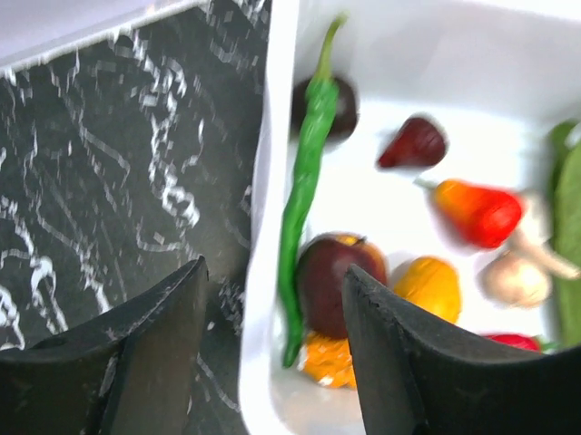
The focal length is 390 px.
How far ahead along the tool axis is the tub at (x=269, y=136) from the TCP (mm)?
Looks like 102 mm.
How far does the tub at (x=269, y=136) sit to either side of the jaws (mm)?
Something like 4 mm to the left.
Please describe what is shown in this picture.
A white bin holding assorted toy-like vegetables and fruits rests on a black surface with white marbling, with two dark gripper fingers in the foreground.
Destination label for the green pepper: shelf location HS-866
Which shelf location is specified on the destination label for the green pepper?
HS-866
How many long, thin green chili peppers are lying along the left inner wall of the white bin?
One
